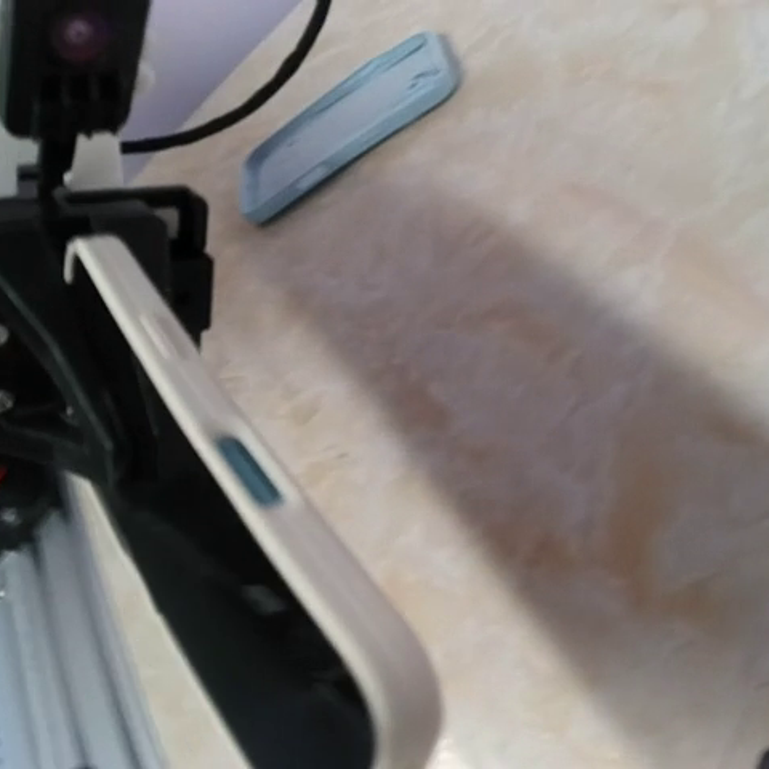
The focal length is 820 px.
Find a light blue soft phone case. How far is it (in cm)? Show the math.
Location: (410, 79)
Endpoints: (240, 194), (449, 52)
Apparent span = sqrt((449 - 240)^2 + (194 - 52)^2) = 253 px
Physical span ≈ 15.7 cm
Depth = focal length * physical span / apparent span = 820 * 15.7 / 253 = 50.9 cm
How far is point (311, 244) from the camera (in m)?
0.45
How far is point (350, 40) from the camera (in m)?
0.56
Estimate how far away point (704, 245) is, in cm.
29.6
